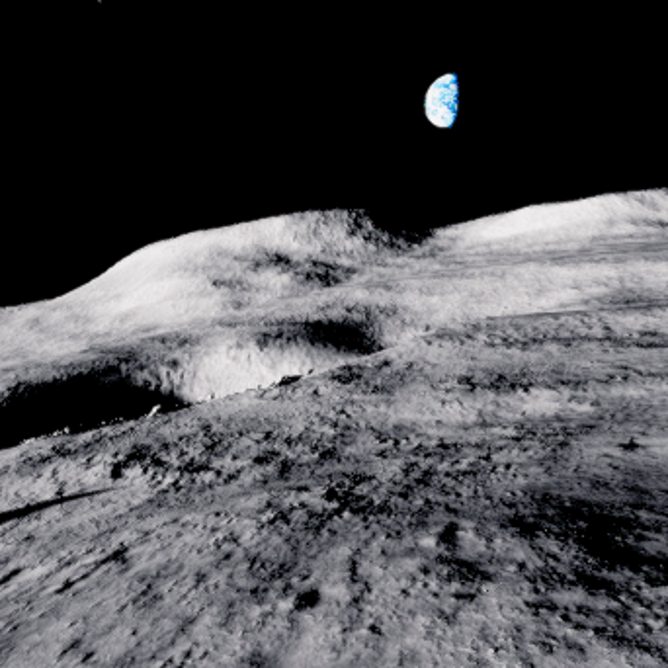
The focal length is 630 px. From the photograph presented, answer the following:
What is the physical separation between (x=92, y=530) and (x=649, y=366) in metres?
32.5

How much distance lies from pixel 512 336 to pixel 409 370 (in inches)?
546

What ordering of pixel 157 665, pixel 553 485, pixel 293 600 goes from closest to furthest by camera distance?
pixel 157 665, pixel 293 600, pixel 553 485

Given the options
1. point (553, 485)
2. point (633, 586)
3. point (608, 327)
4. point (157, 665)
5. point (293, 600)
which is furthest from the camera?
point (608, 327)

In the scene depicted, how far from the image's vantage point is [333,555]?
13735mm

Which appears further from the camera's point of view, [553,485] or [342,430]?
[342,430]

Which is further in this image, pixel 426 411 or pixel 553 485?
pixel 426 411

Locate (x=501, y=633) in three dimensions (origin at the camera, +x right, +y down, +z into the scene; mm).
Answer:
(2180, 3765, 8586)

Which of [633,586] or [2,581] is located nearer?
[633,586]

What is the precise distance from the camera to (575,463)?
1817 centimetres

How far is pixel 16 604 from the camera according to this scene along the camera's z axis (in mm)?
15248

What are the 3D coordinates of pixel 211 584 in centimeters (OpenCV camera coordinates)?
(-235, 485, 1346)

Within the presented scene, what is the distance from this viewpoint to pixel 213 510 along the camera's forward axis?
2199 centimetres

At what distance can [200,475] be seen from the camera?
3238 cm

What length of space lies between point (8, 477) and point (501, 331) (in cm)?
4708

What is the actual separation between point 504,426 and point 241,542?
17.0 m

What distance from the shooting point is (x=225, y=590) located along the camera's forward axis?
42.3 ft

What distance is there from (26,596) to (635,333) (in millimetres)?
50605

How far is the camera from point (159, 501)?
2792 cm

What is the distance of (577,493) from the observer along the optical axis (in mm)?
14889

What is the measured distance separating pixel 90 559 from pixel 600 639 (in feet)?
46.6

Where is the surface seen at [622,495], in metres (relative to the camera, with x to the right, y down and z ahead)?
(6.37, 3.45, 14.09)

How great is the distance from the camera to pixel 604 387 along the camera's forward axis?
1385 inches
